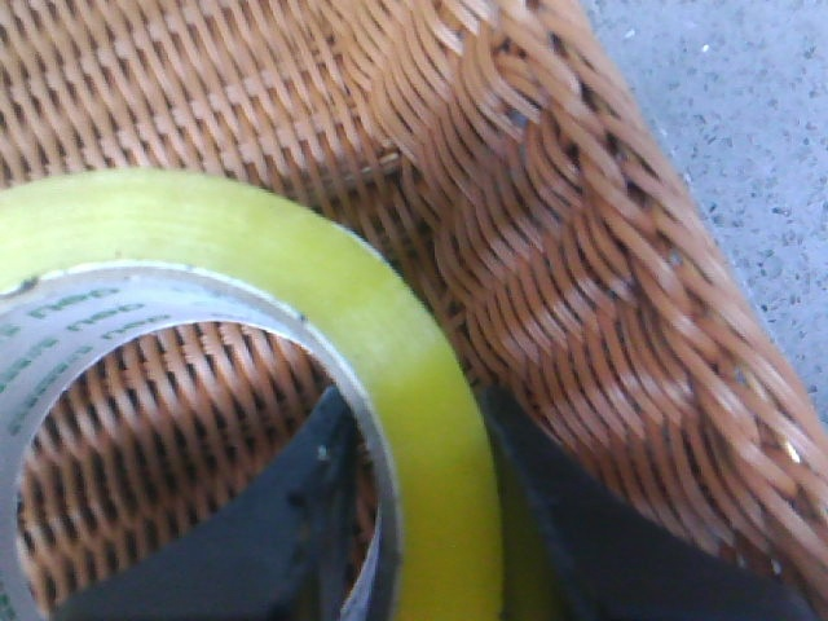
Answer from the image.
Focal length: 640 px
If you counted objects on each side of the photo's vertical midline, which side's count, right or left, would leave out the brown wicker basket seen at <582, 286>?
[a] left
[b] right
Answer: [a]
Of the two upright gridlines in a rule-of-thirds overlay, which one, right or left, is closer to the brown wicker basket seen at <582, 286>?
[a] right
[b] left
Answer: [a]
